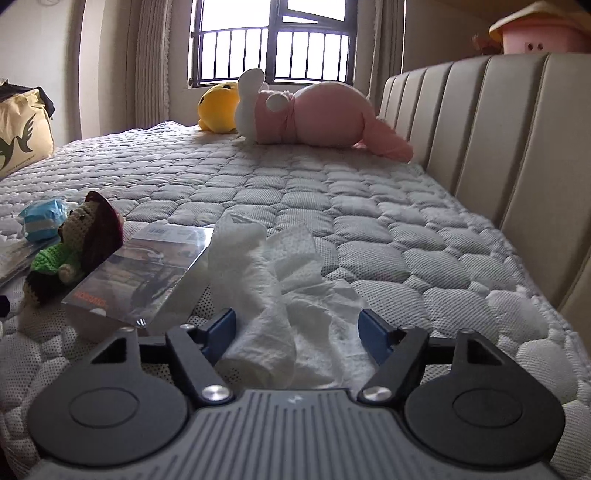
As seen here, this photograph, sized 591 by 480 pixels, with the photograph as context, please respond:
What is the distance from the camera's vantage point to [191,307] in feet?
0.566

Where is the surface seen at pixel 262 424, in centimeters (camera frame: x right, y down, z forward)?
(-0.7, 3.5, 4.7)

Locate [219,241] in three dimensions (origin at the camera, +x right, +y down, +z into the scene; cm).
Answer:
(-4.8, -0.5, 17.0)

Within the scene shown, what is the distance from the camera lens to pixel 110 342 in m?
0.069

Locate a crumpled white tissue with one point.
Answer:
(273, 295)

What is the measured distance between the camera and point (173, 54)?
1.695m

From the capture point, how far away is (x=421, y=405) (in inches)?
1.91

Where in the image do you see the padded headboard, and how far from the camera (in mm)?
[499, 148], 353 mm

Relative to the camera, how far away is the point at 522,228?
0.299 m

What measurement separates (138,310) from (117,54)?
249.7cm

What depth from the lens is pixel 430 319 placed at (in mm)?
192

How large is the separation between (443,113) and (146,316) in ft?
2.390

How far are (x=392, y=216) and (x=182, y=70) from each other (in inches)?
89.84

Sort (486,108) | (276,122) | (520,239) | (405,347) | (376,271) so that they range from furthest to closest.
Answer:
(276,122) > (486,108) > (520,239) > (376,271) > (405,347)

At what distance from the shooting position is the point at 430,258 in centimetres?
26.8

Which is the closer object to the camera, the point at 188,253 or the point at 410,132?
the point at 188,253

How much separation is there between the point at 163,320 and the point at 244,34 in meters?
2.363

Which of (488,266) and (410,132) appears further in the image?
(410,132)

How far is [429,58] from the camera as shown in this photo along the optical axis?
0.985 metres
